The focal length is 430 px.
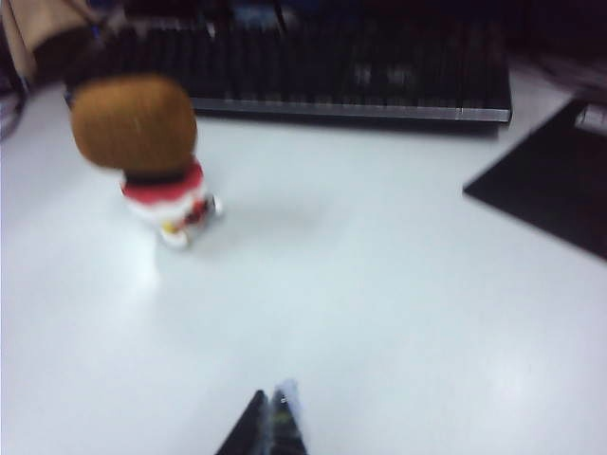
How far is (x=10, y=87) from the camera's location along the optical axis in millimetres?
486

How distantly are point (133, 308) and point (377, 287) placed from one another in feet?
0.480

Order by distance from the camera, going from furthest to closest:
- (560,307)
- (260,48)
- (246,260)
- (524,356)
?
1. (260,48)
2. (246,260)
3. (560,307)
4. (524,356)

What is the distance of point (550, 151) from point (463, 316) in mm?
192

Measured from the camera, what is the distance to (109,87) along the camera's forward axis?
0.234 meters

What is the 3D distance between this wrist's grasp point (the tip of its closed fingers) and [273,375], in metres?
0.131

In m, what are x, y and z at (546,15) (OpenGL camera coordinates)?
(0.267, 0.236, -0.485)

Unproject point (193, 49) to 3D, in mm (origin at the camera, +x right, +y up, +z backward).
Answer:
(-120, 184, -453)

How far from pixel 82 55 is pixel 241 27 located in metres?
0.195

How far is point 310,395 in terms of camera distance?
0.212 meters

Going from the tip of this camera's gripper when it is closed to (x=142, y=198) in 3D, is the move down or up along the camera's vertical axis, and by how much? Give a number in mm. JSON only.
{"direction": "up", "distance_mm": 54}

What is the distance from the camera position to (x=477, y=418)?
20.0 cm

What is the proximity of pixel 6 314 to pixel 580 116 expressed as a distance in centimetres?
47.2

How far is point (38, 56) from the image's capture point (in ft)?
1.557

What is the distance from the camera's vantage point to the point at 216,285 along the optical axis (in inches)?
10.50

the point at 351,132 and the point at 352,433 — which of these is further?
the point at 351,132

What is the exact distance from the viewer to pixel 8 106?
0.466 meters

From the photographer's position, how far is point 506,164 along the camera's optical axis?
0.344 meters

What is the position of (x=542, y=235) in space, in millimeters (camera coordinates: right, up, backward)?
(154, -6, -286)

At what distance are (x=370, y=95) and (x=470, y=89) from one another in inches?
3.26

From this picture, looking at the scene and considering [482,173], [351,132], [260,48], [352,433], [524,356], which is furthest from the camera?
[260,48]

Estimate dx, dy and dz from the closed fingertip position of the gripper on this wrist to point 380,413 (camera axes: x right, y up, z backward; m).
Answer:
(0.043, -0.051, -0.108)

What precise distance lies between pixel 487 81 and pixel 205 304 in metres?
0.288

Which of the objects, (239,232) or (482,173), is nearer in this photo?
(239,232)

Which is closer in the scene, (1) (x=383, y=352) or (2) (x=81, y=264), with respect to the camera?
(1) (x=383, y=352)

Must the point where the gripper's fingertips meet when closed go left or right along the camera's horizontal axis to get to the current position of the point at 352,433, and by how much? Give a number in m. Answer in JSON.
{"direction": "right", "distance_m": 0.029}

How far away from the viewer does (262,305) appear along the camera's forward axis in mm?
254
